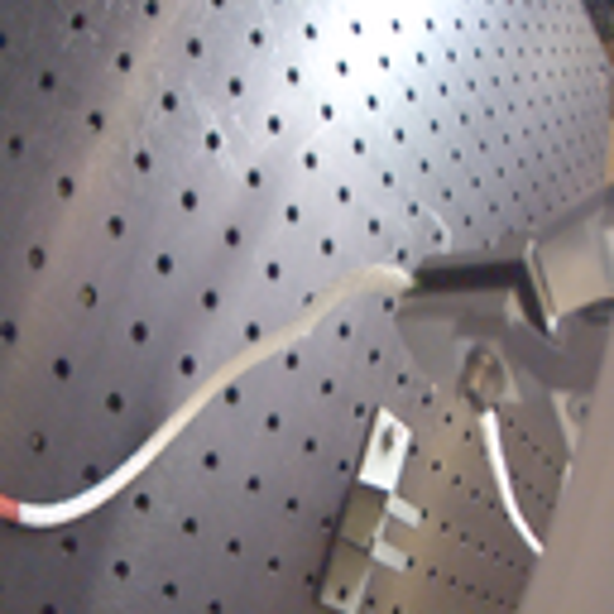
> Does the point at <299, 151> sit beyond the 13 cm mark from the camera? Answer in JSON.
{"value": true}
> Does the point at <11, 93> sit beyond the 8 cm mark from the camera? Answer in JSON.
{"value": true}
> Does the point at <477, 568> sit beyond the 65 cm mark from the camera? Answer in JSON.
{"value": false}
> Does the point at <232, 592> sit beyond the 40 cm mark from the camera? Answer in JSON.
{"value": false}
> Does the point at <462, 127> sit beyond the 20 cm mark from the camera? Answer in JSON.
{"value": true}
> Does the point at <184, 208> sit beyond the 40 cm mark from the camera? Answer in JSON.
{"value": false}
